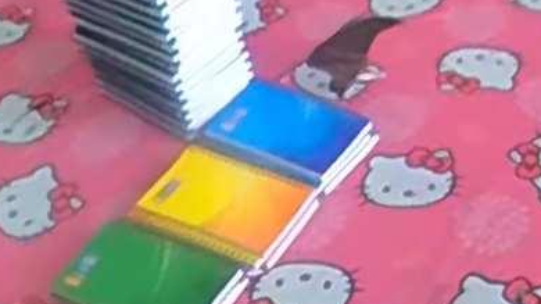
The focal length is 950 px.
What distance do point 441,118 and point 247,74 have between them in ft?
0.627

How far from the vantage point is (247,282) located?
2.549 ft

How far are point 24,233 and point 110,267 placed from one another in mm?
119

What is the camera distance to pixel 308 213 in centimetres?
82.4

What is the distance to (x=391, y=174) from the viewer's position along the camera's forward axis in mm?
860

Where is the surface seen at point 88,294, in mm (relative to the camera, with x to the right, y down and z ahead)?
(-142, 113, 772)

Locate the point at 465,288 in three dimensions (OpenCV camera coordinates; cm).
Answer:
(15.8, 11.0, 75.9)

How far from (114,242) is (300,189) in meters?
0.161

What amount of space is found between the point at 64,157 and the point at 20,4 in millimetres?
278

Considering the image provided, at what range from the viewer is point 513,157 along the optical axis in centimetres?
85.4

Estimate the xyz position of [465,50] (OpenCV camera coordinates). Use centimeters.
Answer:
(20.2, -10.6, 98.2)

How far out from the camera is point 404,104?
0.921 meters

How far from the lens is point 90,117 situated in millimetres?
978

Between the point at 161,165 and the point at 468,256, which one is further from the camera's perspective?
the point at 161,165

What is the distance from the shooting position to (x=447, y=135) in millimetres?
880

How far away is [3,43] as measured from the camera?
1099mm

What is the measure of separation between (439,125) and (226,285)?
263 millimetres

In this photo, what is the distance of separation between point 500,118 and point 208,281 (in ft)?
1.069

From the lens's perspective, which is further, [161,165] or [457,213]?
[161,165]

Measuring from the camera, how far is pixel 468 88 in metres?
0.941
